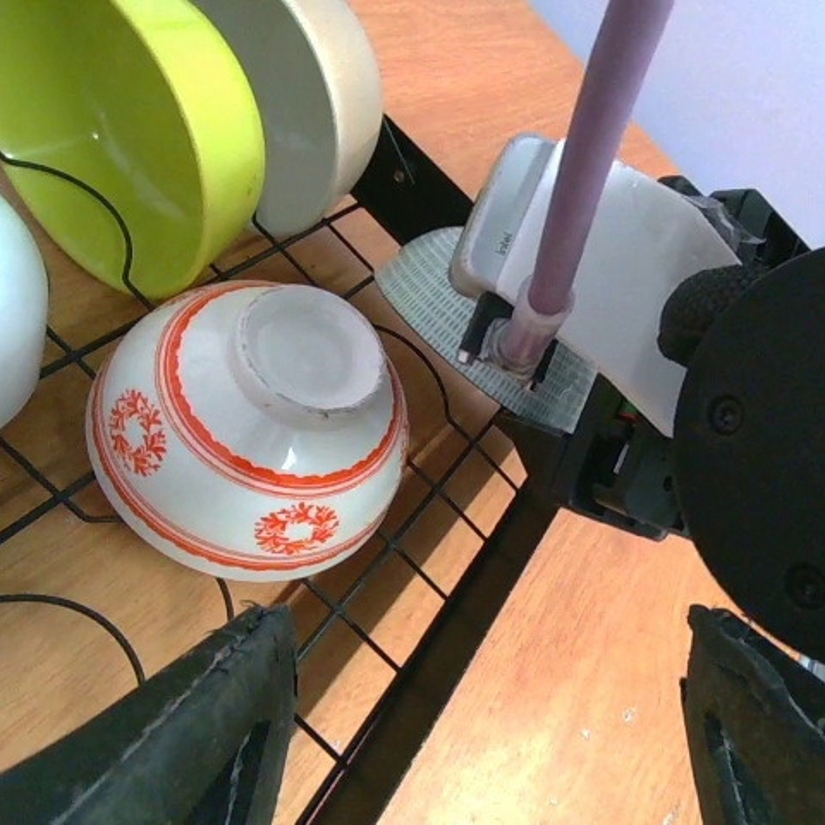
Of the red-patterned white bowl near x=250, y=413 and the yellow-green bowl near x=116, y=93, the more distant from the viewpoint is the yellow-green bowl.
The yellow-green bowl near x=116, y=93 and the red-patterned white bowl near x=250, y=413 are 0.150 m apart.
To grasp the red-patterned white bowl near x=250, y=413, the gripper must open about 0.104 m.
